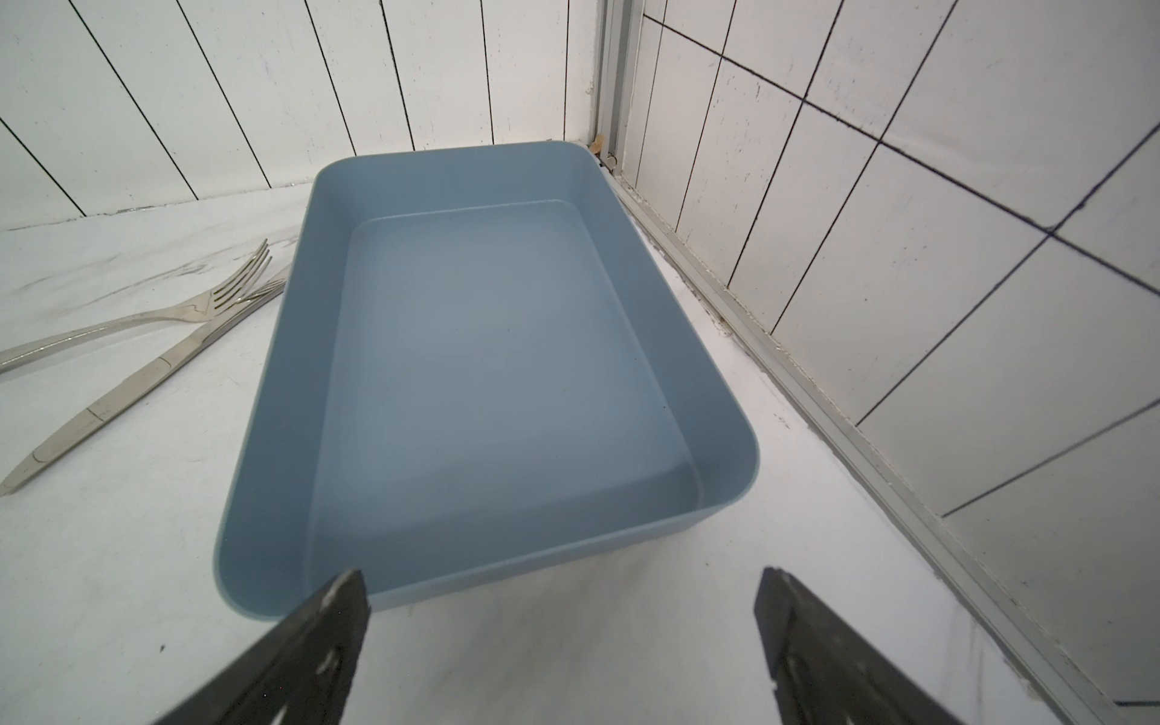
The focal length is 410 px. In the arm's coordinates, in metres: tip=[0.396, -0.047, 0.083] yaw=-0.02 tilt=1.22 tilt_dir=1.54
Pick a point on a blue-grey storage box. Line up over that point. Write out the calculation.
Blue-grey storage box: at (489, 352)
Where the gripper would land: (560, 654)
Gap right in the image ≈ -0.043 m
Gap up in the image ≈ 0.131 m
Image right, in the arm's axes = (cos(yaw), sin(yaw)) = (cos(-0.02), sin(-0.02)) = (1.000, -0.020)
Image up, in the arm's axes = (-sin(yaw), cos(yaw)) = (0.020, 1.000)
Move = gap right * image right + gap up * image up = -0.043 * (1.000, -0.020) + 0.131 * (0.020, 1.000) = (-0.040, 0.132) m
Target = tip + move = (0.396, -0.047) + (-0.040, 0.132) = (0.356, 0.085) m
Distance to move = sqrt((-0.040)^2 + 0.132^2) = 0.138 m
Lined up before the move (within 0.02 m)? 0.138 >= 0.02, so no
